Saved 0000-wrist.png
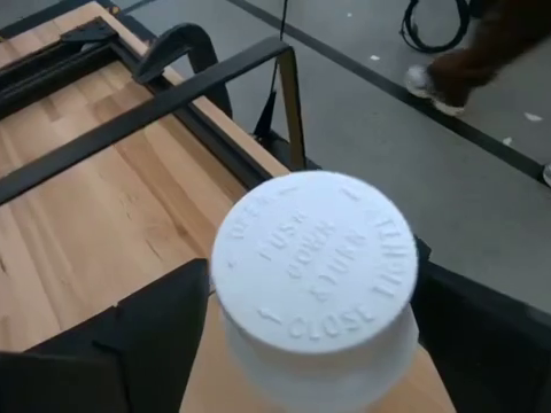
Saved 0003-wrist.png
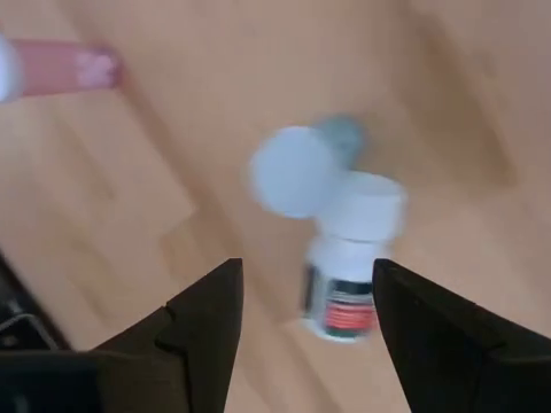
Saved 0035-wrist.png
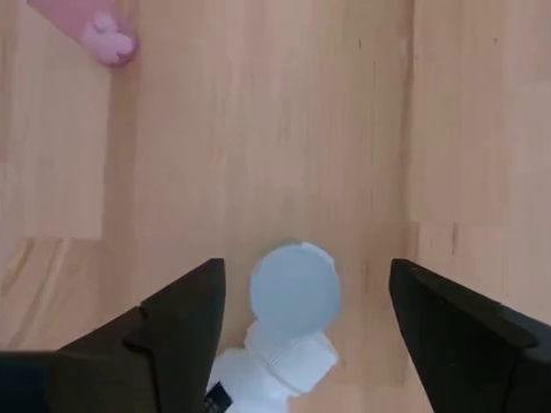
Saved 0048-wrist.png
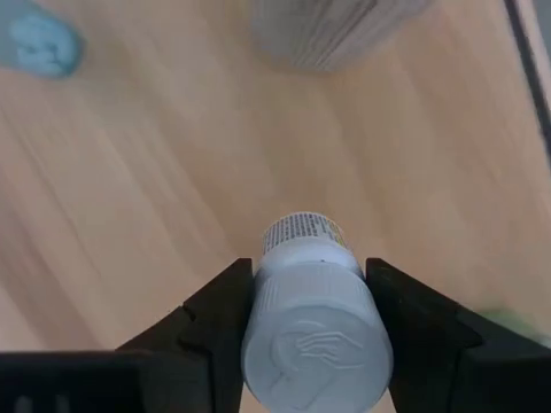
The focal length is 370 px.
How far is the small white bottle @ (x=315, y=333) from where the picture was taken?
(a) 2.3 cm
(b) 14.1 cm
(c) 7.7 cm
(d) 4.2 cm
c
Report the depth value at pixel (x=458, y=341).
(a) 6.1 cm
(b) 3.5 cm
a
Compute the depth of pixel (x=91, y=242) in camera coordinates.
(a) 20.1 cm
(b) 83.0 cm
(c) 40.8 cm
a
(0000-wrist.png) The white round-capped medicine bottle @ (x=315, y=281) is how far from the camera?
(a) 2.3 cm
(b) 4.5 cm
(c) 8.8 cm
c
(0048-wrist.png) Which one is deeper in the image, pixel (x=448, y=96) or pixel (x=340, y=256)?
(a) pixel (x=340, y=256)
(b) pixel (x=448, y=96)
b
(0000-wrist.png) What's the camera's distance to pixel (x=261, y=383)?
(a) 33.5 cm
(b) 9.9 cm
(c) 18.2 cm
b
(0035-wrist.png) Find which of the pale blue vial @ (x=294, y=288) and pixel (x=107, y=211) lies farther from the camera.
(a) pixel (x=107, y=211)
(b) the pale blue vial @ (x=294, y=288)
a
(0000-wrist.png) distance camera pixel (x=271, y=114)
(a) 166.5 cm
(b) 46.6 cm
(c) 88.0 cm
c
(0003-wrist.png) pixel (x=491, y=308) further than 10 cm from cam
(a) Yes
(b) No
a
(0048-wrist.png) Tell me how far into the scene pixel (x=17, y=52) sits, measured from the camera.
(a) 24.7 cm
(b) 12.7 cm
b
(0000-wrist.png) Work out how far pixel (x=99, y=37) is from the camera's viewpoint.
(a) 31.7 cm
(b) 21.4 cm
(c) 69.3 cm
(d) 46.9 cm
d
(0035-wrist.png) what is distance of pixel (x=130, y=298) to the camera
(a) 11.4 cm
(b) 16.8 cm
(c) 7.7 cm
b
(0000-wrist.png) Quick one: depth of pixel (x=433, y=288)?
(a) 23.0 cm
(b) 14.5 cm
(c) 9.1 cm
c
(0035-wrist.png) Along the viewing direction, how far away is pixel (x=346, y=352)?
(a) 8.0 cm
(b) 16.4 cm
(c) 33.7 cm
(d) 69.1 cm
b
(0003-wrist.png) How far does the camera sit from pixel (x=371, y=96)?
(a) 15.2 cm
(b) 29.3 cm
a
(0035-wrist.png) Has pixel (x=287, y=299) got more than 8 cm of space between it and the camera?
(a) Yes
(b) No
a
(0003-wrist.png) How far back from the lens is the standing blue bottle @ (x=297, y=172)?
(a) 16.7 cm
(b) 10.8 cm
b
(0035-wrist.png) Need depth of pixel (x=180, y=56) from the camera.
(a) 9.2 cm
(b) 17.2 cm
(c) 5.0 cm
b
